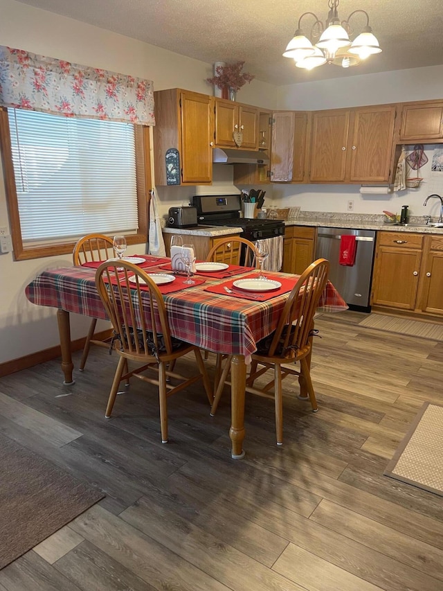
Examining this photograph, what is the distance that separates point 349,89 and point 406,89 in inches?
26.2

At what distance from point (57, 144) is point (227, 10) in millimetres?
1601

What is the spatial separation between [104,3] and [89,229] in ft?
5.48

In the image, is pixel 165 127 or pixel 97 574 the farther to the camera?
pixel 165 127

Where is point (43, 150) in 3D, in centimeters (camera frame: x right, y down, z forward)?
(-135, -110, 325)

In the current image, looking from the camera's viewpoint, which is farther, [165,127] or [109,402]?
[165,127]

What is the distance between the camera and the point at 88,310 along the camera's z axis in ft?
8.50

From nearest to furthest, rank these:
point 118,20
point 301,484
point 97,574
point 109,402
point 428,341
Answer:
1. point 97,574
2. point 301,484
3. point 109,402
4. point 118,20
5. point 428,341

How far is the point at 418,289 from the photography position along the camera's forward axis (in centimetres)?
443

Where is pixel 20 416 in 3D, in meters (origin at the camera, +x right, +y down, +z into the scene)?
(-1.22, 0.73, 2.59)

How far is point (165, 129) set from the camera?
13.0ft

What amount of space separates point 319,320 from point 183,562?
3.19 metres

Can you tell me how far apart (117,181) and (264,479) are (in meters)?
2.91

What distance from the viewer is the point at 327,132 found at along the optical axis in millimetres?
5008

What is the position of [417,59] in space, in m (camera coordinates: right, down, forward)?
(1.97, -2.37, 4.30)

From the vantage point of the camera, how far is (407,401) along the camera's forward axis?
281 centimetres

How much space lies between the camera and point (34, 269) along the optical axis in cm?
326

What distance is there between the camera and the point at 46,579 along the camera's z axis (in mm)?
1536

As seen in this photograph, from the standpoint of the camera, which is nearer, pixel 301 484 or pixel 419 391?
pixel 301 484

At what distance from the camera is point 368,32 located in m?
2.27

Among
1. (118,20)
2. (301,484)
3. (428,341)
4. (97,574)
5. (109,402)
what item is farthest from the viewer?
(428,341)

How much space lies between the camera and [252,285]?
2.38m

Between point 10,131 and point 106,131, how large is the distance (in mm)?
943
